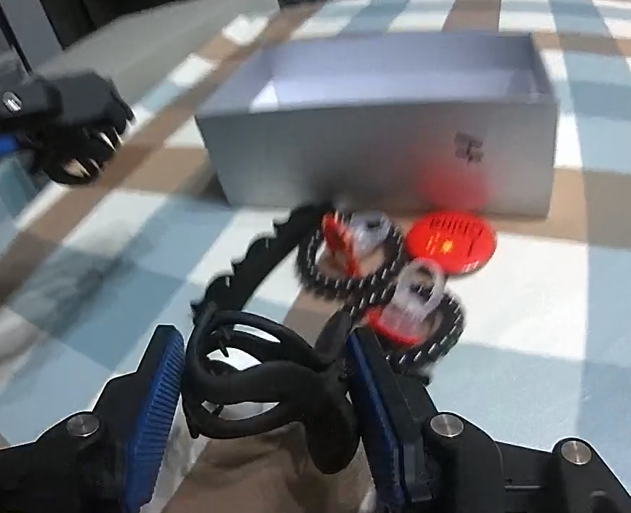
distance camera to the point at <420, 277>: 175 millimetres
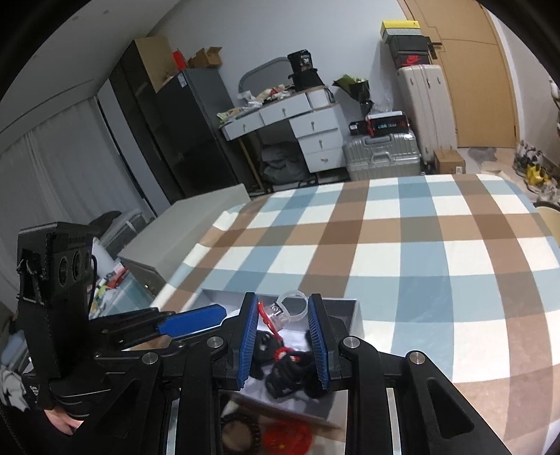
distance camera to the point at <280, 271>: 319 millimetres
